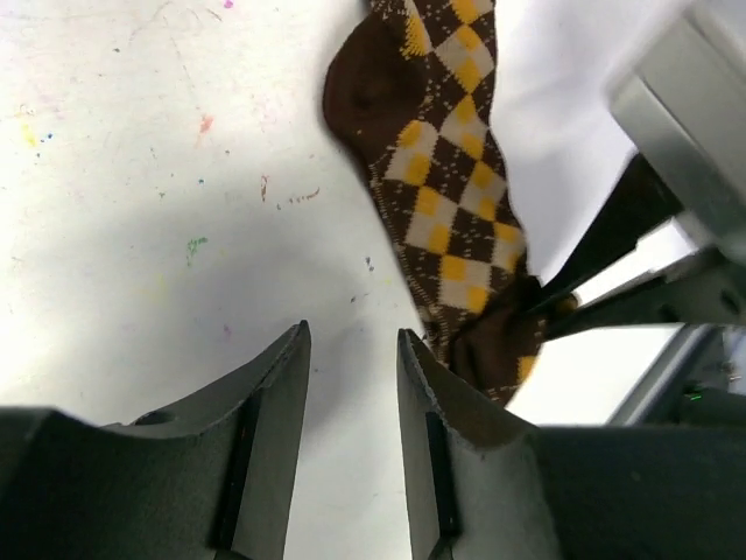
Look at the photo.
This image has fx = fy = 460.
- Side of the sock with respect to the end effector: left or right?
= right
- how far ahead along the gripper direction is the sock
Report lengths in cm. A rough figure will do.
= 10
